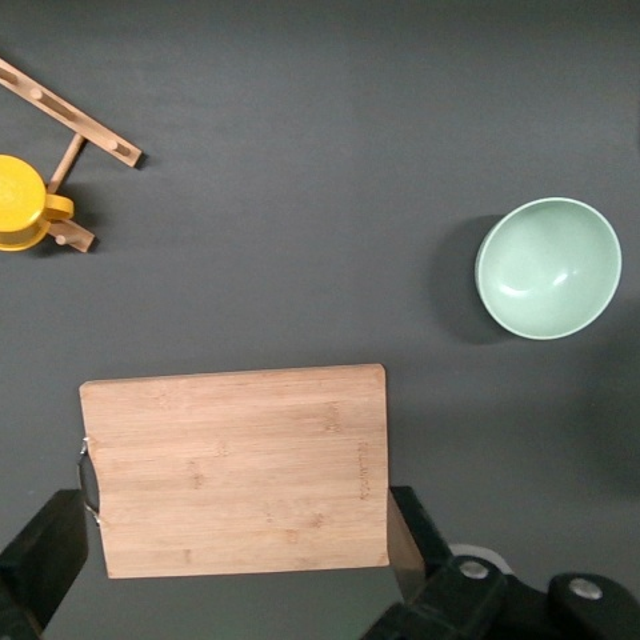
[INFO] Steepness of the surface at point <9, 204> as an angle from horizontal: 27°
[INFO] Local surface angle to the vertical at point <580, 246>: 44°
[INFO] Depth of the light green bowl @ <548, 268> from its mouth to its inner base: 4.2 cm
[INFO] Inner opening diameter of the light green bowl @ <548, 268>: 12.2 cm
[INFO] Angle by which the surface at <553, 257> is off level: 21°
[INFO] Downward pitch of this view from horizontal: 79°
